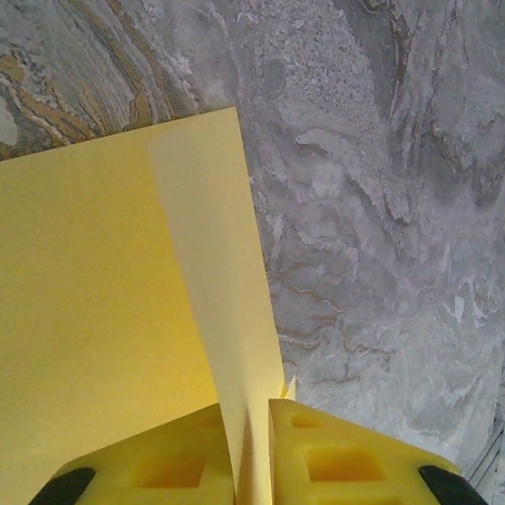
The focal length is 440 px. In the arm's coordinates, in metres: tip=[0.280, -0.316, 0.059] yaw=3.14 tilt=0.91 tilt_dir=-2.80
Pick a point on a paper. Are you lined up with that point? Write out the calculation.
Paper: pixel (38, 281)
Spot straight below the gripper: (142, 373)
Offset right in the image ≈ -0.025 m
Offset up in the image ≈ 0.029 m
Image right, in the arm's axes = (cos(yaw), sin(yaw)) = (cos(3.14), sin(3.14)) = (-1.000, 0.002)
Image up, in the arm's axes = (-sin(yaw), cos(yaw)) = (-0.002, -1.000)
Move = offset right × image right + offset up × image up = -0.025 × (-1.000, 0.002) + 0.029 × (-0.002, -1.000) = (0.025, -0.029) m
Goal = tip + move = (0.280, -0.316) + (0.025, -0.029) = (0.305, -0.345) m
Distance to move = √(0.025² + (-0.029)²) = 0.038 m
Lined up (within 0.02 m)? 0.038 ≥ 0.02, so no
